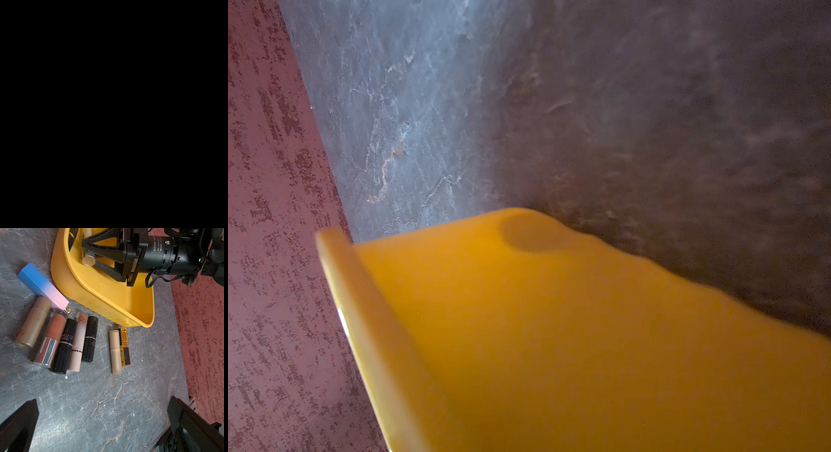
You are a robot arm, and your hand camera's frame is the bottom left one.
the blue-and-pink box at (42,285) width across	2.5 cm
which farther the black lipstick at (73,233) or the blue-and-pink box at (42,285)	the black lipstick
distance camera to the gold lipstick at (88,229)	25.7 cm
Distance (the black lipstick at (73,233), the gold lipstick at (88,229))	3.5 cm
